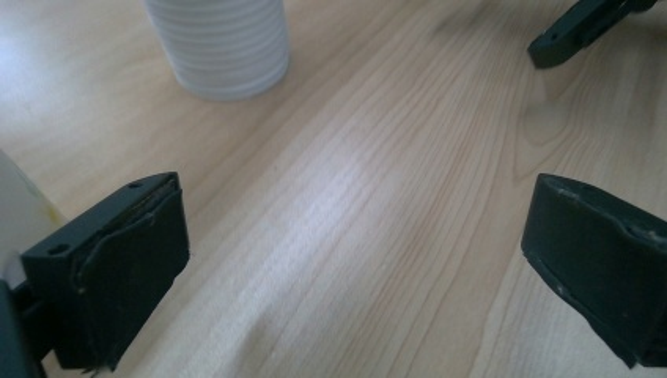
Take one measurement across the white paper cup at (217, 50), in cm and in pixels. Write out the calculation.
Physical span ~ 6.7 cm
Opposite edges: (165, 50), (288, 50)
Apparent span = 288 - 165 = 123 px
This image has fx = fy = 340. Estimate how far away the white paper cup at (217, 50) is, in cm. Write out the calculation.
Distance from the camera = focal length * physical span / apparent span = 340 * 6.7 / 123 = 18.5 cm
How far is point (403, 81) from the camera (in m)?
0.21
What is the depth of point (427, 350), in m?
0.13
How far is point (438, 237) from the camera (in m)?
0.15
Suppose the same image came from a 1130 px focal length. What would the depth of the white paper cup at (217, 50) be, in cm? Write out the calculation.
Distance from the camera = focal length * physical span / apparent span = 1130 * 6.7 / 123 = 61.6 cm
